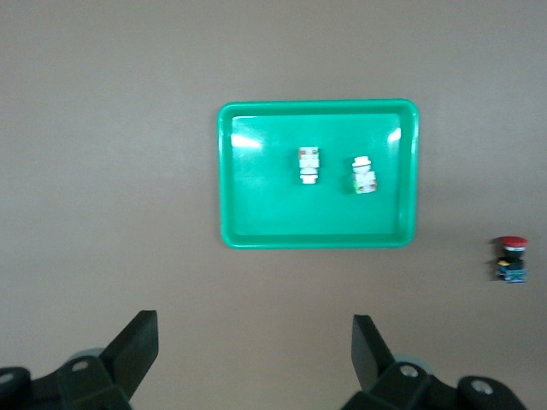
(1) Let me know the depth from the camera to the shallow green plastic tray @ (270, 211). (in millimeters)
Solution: 602 mm, roughly.
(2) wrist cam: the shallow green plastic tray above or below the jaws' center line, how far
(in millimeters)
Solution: Nudge it 19 mm up.
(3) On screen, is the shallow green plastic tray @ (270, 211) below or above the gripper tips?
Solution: In the image, the shallow green plastic tray @ (270, 211) is above the gripper tips.
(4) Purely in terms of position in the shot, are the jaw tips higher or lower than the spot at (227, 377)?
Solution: In the shot, the jaw tips appear higher than the spot at (227, 377).
